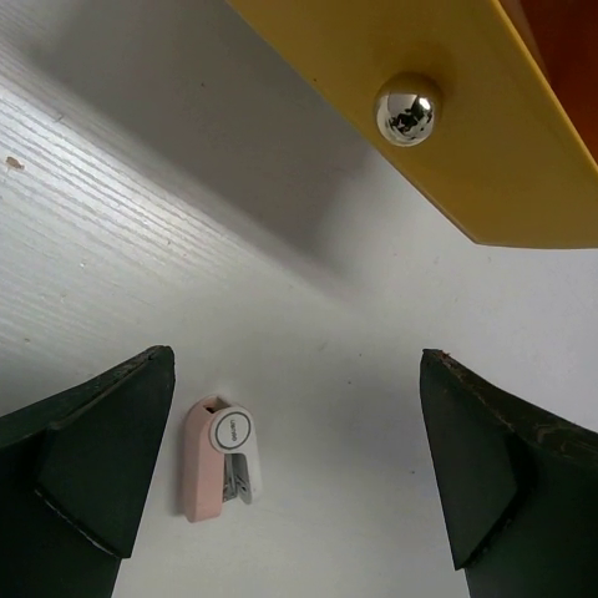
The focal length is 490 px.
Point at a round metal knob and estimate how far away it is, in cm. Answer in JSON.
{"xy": [405, 109], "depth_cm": 15.6}
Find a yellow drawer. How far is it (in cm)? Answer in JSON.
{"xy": [541, 161], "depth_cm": 17.0}
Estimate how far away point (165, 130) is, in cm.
25.2
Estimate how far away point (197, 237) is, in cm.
26.9
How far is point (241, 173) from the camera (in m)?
0.279
